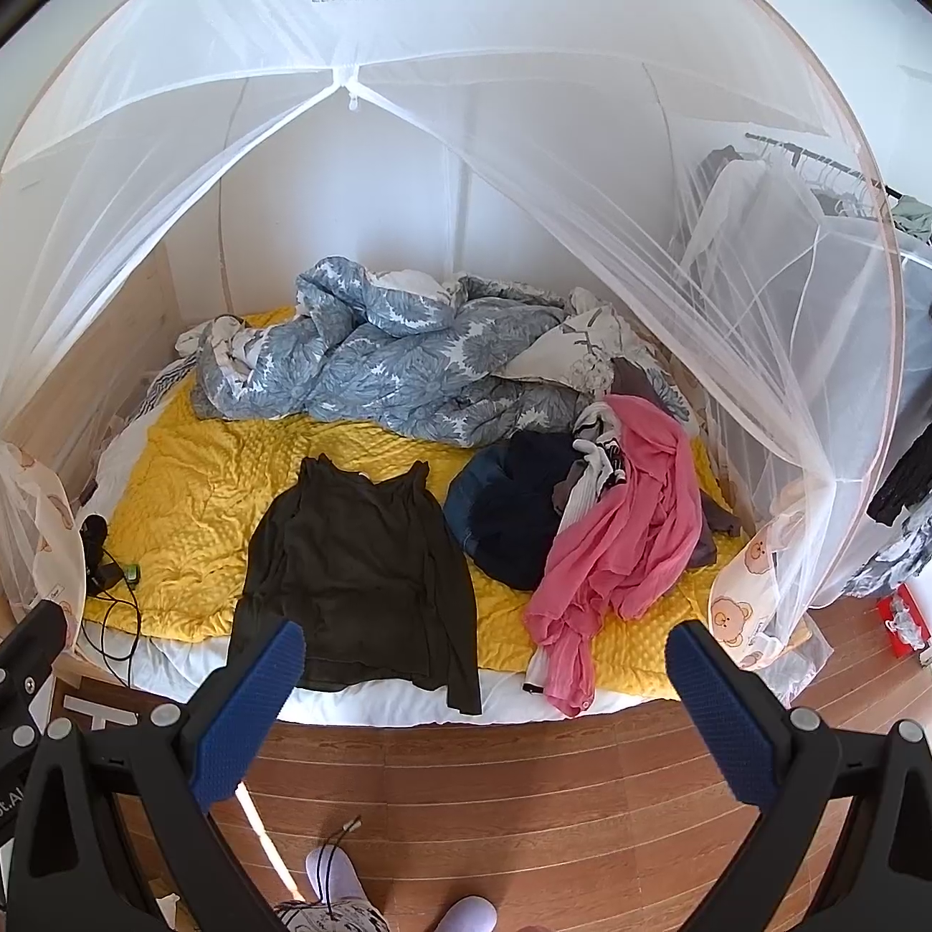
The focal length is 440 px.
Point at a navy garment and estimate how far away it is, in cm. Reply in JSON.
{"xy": [499, 512], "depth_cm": 86.2}
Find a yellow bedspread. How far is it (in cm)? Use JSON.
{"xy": [204, 480], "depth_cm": 92.3}
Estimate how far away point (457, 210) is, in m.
1.302
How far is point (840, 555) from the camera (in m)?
0.610
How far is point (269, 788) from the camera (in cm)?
79.4
